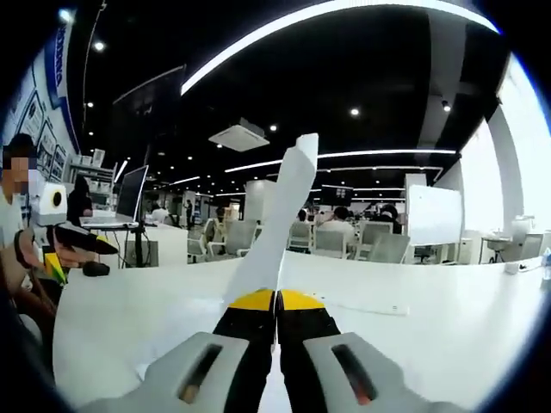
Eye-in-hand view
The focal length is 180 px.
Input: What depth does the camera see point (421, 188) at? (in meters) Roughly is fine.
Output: About 1.38 m
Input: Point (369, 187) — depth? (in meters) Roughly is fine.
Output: About 5.17 m
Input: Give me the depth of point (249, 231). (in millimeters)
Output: About 2586 mm
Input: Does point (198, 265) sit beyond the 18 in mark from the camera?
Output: Yes
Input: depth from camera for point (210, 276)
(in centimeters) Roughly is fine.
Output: About 55 cm
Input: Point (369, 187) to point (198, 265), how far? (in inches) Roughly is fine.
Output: About 222 in
